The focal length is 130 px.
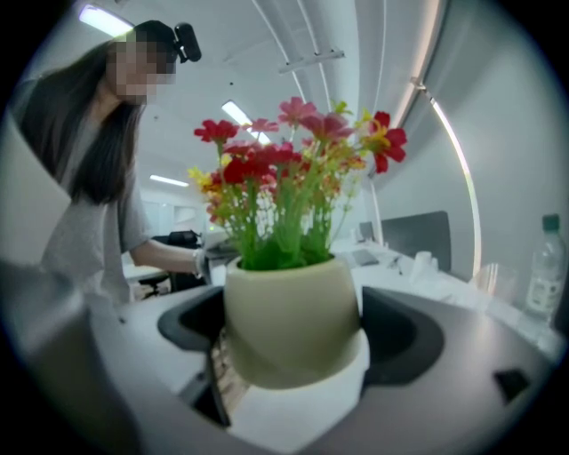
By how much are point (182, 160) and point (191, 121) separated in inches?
64.65

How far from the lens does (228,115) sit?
208.7 cm

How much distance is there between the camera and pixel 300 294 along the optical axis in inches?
2.62

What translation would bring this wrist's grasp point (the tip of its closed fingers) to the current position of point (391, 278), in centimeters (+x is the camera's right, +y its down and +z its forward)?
(45.4, 18.2, 36.1)

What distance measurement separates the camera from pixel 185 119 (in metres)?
1.88

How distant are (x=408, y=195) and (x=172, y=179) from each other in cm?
565.1

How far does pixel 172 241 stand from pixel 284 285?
1739 mm

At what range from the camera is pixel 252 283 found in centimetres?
7.1

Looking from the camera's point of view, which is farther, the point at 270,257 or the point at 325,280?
the point at 270,257

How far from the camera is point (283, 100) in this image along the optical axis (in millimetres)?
1908

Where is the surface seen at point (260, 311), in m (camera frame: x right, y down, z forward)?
(-0.015, 0.050, 0.068)

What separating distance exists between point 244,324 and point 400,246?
3.289 ft

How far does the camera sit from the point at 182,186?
3949mm

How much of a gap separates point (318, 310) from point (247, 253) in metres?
0.06

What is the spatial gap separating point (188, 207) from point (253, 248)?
6.05 m

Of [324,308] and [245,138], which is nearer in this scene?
[324,308]

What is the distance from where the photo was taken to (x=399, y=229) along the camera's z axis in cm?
70.9

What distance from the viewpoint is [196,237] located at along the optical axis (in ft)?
4.95

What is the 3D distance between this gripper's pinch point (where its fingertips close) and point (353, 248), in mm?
1356

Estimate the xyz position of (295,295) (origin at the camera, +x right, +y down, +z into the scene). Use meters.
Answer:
(0.004, 0.038, 0.066)

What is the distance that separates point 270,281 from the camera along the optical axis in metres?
0.07

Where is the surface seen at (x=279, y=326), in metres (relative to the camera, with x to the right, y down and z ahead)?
(-0.004, 0.059, 0.066)

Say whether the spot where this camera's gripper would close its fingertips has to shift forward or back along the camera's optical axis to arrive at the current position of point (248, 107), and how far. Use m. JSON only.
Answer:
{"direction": "forward", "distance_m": 1.884}

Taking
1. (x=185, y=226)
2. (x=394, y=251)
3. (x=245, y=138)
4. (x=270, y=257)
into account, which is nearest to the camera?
(x=270, y=257)

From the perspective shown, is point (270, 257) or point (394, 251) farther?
point (394, 251)

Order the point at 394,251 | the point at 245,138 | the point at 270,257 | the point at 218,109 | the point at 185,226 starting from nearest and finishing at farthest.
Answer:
the point at 270,257 < the point at 394,251 < the point at 218,109 < the point at 245,138 < the point at 185,226

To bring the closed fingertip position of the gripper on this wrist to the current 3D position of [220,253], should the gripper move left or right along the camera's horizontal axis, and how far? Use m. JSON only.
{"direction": "left", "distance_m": 0.087}
